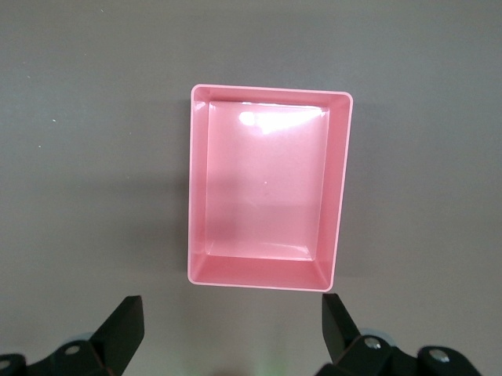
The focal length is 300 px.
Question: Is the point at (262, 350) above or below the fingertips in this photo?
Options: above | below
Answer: below

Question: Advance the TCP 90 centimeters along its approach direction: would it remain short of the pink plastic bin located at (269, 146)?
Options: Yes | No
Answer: No

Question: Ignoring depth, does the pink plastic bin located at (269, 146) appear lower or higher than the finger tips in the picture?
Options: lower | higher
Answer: higher

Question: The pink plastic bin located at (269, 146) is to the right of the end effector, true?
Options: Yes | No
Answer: Yes

